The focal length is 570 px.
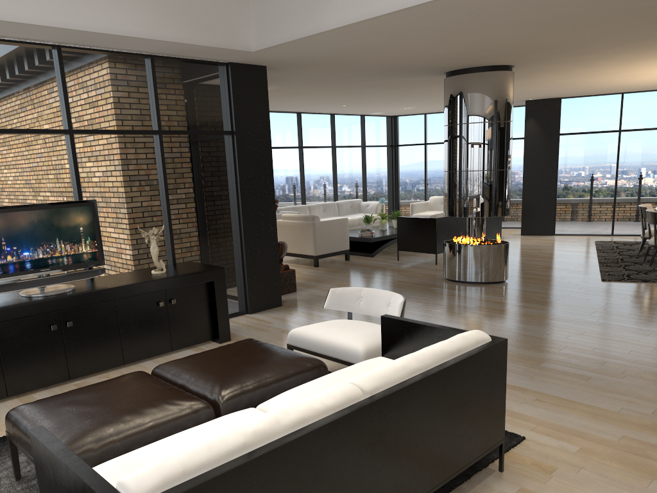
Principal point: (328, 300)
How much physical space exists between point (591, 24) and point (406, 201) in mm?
9296

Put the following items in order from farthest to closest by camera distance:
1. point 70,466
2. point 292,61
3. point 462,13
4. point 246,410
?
1. point 292,61
2. point 462,13
3. point 246,410
4. point 70,466

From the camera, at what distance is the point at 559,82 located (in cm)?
885

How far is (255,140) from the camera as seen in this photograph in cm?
628

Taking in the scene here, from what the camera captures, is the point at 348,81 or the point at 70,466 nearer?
the point at 70,466

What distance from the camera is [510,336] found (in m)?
5.35

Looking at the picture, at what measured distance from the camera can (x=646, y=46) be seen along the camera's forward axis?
20.1 ft

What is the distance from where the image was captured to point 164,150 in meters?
5.67

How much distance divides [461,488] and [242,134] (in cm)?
457

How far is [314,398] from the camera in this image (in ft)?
6.98

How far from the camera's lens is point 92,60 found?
5.07m

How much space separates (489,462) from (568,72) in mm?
6686

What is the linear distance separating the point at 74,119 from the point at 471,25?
140 inches

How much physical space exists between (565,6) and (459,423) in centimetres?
347

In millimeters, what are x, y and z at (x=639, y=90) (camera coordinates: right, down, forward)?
(5768, -3906, 10510)

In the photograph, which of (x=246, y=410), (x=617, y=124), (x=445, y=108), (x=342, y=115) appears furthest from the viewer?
(x=342, y=115)

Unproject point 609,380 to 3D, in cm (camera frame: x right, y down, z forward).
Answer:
(208, 59, 419)

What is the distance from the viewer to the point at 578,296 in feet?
22.1

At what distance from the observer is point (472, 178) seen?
7300 mm

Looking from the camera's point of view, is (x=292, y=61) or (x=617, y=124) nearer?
(x=292, y=61)

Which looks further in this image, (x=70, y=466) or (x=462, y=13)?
(x=462, y=13)

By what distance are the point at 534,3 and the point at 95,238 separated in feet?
12.9

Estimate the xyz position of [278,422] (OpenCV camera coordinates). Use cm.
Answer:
(-17, 42, 196)
